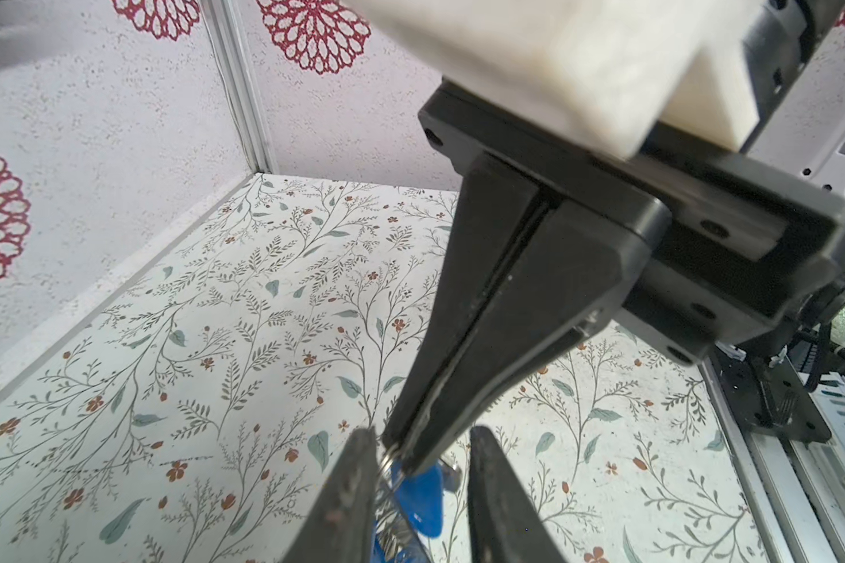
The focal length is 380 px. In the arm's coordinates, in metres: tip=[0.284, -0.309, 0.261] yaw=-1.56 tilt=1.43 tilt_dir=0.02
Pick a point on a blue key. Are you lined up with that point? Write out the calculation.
Blue key: pixel (424, 500)
Going straight down, the gripper lands at: (417, 449)
Gap right in the picture ≈ 0.001 m
Gap up in the picture ≈ 0.001 m
Picture right, in the arm's axes = (cos(yaw), sin(yaw)) = (cos(-1.56), sin(-1.56)) = (0.011, -1.000)
Picture up, in the arm's axes = (-sin(yaw), cos(yaw)) = (1.000, 0.011)
Move = gap right · picture right + gap up · picture up = 0.001 · (0.011, -1.000) + 0.001 · (1.000, 0.011) = (0.001, -0.001) m
New position = tip + move = (0.284, -0.309) + (0.001, -0.001) = (0.285, -0.310) m
Distance to move = √(0.001² + (-0.001)²) = 0.001 m
Lined up (within 0.02 m)? 0.001 < 0.02, so yes
